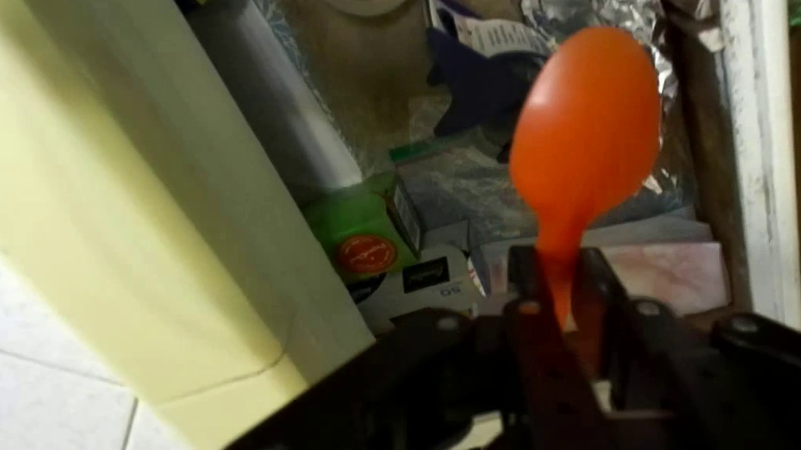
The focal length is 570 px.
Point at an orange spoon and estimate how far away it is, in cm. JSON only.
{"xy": [585, 147], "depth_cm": 14.9}
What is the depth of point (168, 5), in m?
0.22
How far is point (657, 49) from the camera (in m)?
0.30
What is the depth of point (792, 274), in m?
0.30
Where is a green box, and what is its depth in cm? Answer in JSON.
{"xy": [363, 221], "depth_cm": 33.4}
